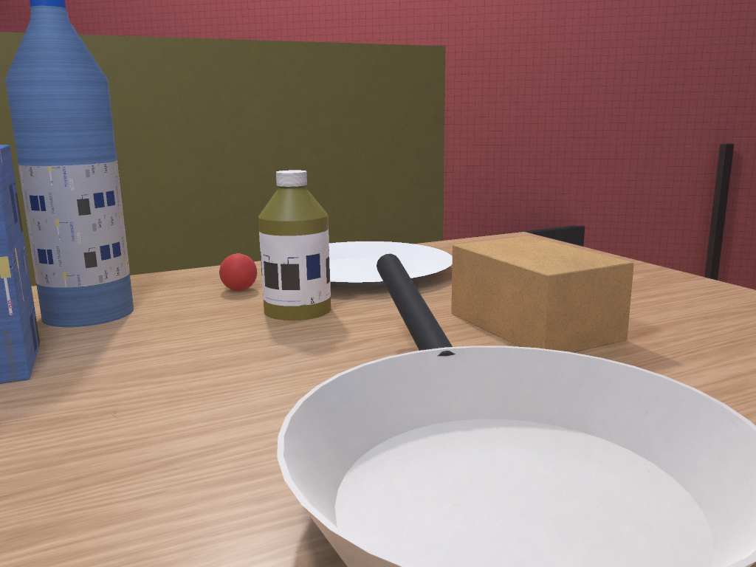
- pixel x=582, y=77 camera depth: 304.0 cm
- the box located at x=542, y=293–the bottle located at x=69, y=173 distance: 43.7 cm
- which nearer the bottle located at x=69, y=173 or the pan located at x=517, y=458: The pan
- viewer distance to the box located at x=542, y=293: 53.5 cm
